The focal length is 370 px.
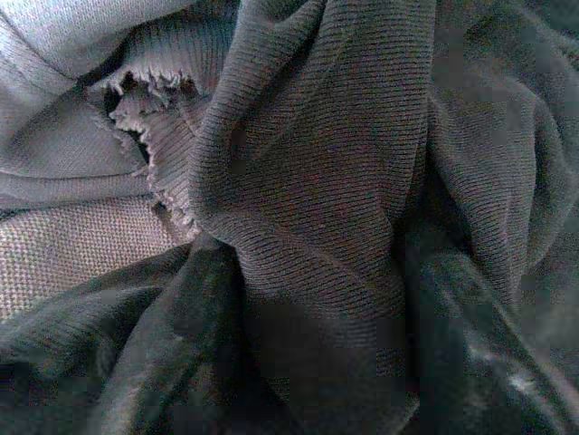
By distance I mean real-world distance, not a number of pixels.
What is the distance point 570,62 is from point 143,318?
0.429 ft

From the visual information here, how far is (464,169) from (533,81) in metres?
0.047

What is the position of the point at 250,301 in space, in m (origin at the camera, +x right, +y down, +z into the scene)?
(-0.008, 0.018, 0.074)

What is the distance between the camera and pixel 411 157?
0.080m

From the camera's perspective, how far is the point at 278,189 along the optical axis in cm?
7.3

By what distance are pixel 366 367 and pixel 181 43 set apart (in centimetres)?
7.7

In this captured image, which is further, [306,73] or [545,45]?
[545,45]

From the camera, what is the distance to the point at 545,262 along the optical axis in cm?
11.0

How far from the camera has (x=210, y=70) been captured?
0.079m

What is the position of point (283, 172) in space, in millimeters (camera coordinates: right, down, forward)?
(-1, -8, 72)

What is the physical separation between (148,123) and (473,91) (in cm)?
8.0

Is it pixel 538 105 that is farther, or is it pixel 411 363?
pixel 538 105

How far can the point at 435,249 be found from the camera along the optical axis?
7.3cm

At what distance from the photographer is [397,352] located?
0.077m

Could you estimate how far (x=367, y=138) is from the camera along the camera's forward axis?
3.04 inches

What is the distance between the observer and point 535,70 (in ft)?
0.345

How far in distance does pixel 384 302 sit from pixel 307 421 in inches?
1.13

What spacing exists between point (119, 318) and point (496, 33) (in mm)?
120

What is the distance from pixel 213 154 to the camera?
0.069 m

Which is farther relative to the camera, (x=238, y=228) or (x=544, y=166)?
(x=544, y=166)

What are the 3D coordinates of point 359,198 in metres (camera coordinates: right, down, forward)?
(0.015, -0.003, 0.078)
